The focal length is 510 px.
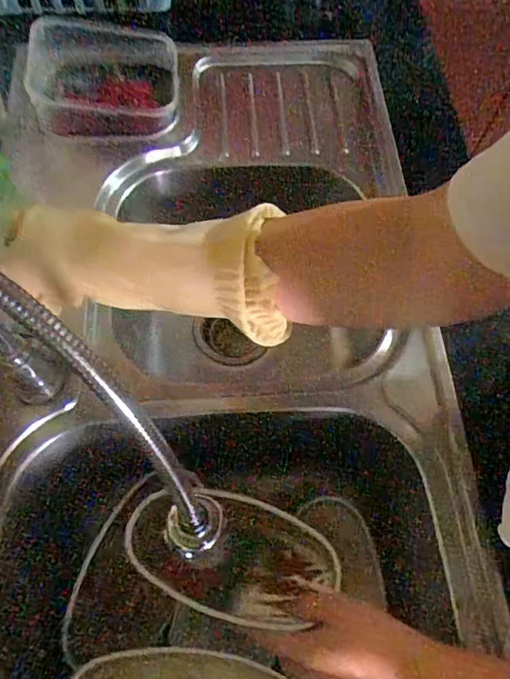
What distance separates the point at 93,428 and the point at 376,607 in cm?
30.5

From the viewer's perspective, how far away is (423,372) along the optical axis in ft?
1.635

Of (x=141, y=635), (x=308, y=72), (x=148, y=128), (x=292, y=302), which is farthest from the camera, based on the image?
(x=308, y=72)

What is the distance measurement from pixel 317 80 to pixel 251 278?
493mm

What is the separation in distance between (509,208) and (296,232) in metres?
0.132

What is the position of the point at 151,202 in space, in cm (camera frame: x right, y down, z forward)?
(-12.9, -17.1, 63.5)

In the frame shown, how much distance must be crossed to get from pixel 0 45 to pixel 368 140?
54.1 centimetres

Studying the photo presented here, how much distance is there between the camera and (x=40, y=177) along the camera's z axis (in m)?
0.669

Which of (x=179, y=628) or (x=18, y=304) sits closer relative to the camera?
(x=18, y=304)

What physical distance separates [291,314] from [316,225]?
2.47 inches

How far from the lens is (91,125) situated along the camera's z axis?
61.0 cm

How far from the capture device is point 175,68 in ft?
2.162

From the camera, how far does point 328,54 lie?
0.701 metres

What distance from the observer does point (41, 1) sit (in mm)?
696

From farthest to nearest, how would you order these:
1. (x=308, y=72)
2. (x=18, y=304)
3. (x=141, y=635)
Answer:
(x=308, y=72)
(x=141, y=635)
(x=18, y=304)

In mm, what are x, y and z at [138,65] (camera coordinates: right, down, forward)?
(-147, -346, 643)

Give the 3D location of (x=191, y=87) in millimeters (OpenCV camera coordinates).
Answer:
(-84, -333, 671)

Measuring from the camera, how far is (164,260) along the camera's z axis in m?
0.346

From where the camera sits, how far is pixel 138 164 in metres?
0.584

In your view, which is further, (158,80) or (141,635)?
(158,80)

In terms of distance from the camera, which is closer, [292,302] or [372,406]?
[292,302]

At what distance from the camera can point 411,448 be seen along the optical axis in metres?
0.486

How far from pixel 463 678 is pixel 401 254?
0.308 metres
